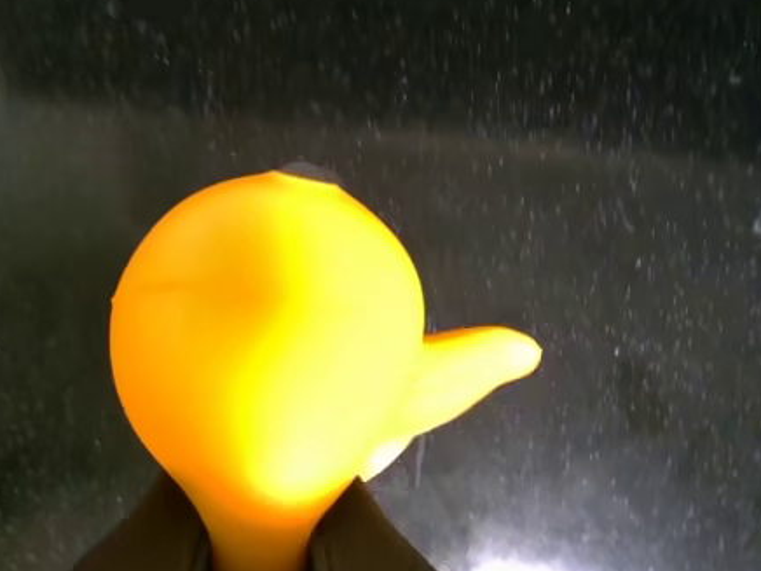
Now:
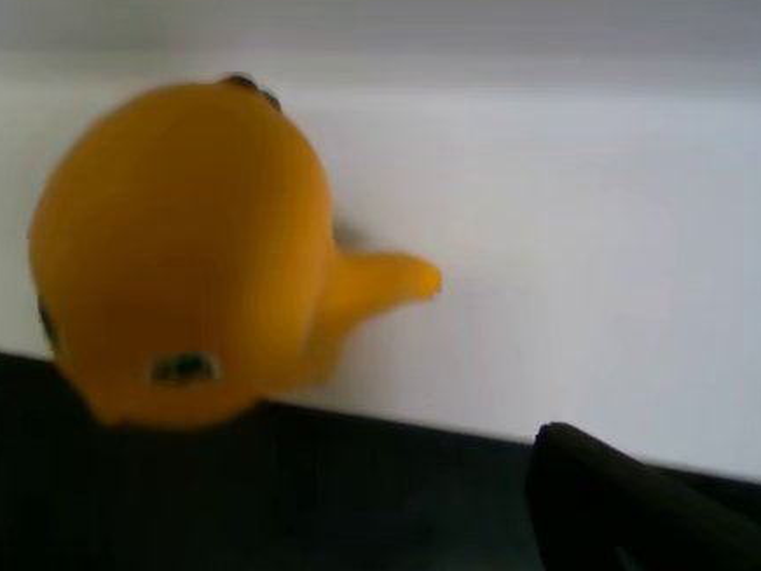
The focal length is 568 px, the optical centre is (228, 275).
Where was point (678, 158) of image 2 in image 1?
out of view
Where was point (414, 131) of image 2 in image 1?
out of view
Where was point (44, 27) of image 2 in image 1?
out of view
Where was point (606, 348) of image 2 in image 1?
out of view
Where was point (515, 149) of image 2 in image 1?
out of view
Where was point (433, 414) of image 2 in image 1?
out of view
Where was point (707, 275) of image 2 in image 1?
out of view
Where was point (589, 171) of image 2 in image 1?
out of view
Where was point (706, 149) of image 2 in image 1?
out of view
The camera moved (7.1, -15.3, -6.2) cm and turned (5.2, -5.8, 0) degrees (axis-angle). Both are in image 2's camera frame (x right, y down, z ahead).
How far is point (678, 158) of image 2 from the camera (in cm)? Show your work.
In image 1: out of view, so can't triangulate
Depth ≈ 20.2 cm
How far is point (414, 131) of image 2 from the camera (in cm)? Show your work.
In image 1: out of view, so can't triangulate
Depth ≈ 22.9 cm
